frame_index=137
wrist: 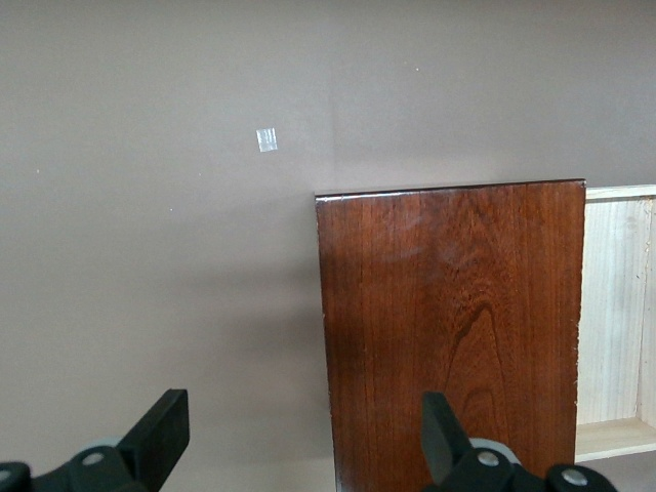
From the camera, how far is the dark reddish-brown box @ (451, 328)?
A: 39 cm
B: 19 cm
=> A
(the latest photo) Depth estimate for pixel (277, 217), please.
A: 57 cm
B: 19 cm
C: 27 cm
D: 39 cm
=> A
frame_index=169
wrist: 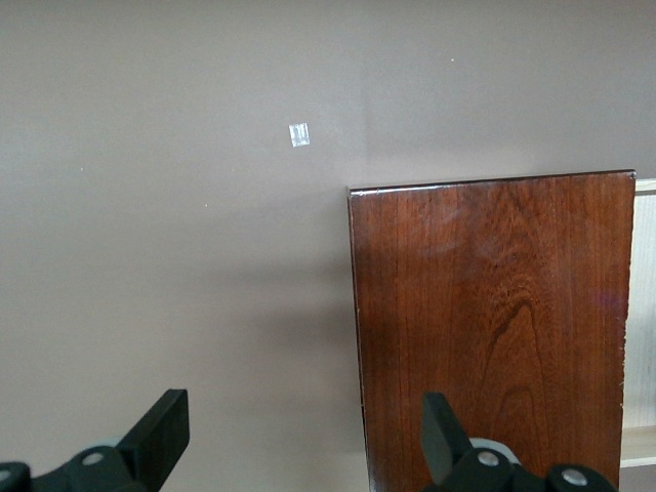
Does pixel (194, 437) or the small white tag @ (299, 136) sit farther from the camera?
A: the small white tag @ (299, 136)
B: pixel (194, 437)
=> B
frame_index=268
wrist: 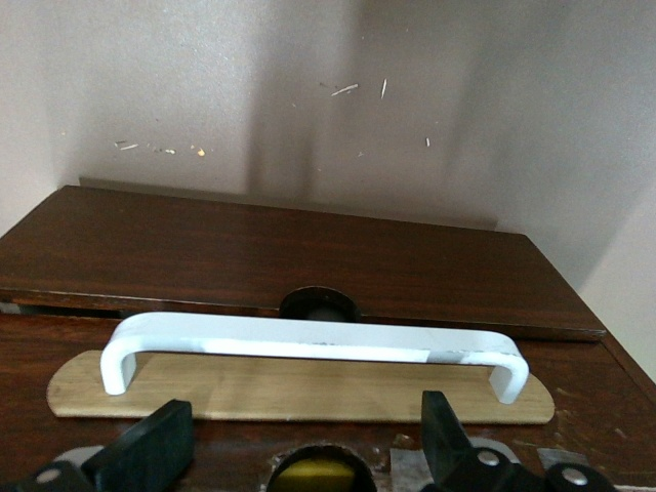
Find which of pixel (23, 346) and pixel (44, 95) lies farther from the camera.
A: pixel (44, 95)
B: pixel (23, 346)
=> A
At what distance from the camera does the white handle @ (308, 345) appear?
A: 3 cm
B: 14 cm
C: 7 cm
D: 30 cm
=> B
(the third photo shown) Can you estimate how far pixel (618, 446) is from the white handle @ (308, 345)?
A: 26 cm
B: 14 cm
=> B
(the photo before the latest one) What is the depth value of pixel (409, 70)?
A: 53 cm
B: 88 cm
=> A
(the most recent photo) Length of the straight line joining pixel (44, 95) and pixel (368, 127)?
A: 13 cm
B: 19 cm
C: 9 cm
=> B
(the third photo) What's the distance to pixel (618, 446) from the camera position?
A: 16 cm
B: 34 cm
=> A
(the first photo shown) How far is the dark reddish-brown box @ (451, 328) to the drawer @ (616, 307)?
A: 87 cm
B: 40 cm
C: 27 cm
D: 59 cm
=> C
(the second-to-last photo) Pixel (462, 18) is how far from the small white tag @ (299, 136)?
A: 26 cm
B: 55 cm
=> A
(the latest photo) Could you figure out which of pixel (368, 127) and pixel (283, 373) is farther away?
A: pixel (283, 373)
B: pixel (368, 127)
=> B
